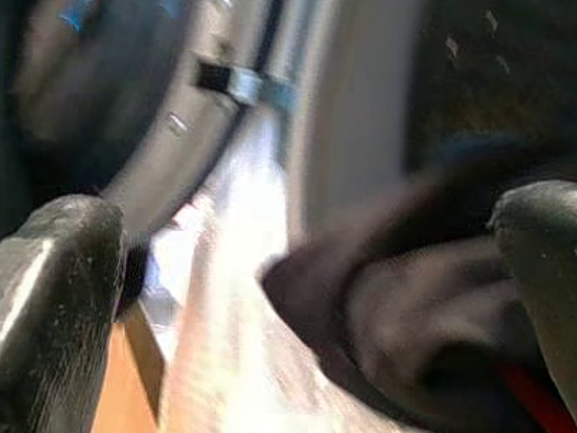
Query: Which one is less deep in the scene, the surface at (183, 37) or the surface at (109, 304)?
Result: surface at (109, 304)
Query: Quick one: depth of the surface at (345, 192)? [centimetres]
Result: 32.3
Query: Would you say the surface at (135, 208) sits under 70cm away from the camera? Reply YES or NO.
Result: YES
